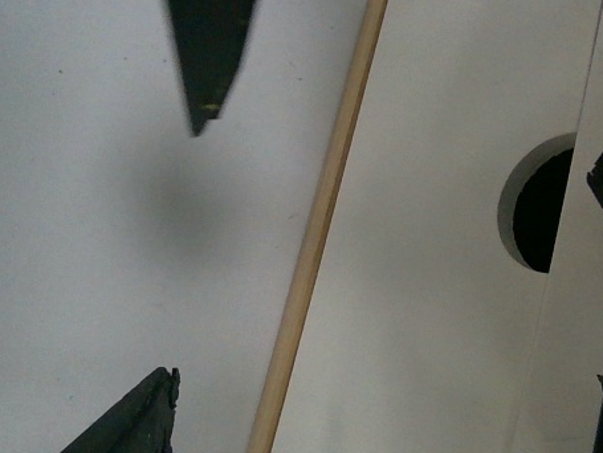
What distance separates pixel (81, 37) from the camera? Somewhere near 0.190 m.
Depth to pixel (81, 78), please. The depth is 0.189 m.
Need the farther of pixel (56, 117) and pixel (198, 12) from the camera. Pixel (56, 117) sits farther back.
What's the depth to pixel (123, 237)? It's roughly 0.196 m from the lens.
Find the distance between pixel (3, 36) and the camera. Pixel (3, 36) sits about 0.177 m away.
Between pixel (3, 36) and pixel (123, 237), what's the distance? It's about 0.075 m.
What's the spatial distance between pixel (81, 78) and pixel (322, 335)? Close to 0.139 m.
